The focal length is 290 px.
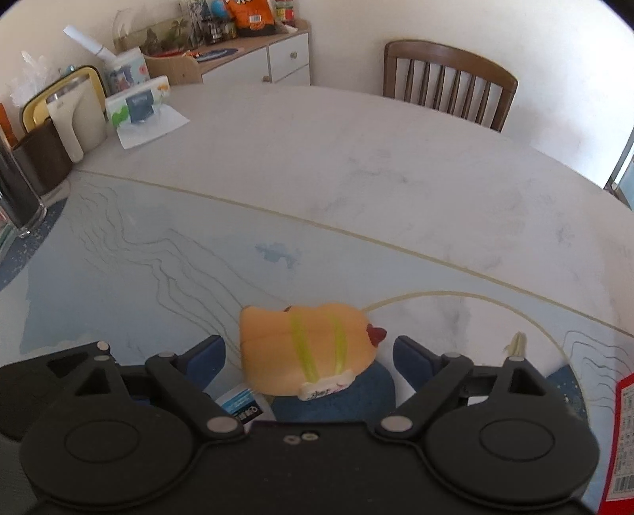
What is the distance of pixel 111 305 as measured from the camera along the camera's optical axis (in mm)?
201

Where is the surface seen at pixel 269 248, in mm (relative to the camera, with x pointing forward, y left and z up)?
(230, 33, 18)

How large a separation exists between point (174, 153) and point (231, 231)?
7.04 inches

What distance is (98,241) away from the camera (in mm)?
244

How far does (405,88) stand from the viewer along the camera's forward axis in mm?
850

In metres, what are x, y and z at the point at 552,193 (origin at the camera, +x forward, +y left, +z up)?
(0.274, -0.309, 0.099)

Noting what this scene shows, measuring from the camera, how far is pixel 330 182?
27.5cm

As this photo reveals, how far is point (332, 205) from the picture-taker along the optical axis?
0.26 meters

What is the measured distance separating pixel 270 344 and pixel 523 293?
205 mm

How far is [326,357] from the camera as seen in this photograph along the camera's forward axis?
0.14 metres

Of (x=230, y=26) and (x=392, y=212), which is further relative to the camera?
(x=230, y=26)

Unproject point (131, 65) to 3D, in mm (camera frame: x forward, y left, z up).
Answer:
(418, 380, 435)

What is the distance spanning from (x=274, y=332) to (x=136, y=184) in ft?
0.91

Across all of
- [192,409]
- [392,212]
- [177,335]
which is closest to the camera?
[192,409]

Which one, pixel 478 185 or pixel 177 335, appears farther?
pixel 478 185

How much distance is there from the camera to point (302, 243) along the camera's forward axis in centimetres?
23.2

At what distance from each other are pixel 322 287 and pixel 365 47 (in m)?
1.01

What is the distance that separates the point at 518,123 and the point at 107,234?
1.19 m

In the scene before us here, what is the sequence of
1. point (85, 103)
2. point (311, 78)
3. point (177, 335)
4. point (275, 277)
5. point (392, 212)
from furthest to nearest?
point (311, 78) → point (85, 103) → point (392, 212) → point (275, 277) → point (177, 335)

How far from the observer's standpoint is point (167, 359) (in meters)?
0.09

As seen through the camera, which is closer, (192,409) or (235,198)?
(192,409)

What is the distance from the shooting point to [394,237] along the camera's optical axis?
0.23 meters

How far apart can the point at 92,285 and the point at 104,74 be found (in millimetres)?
535
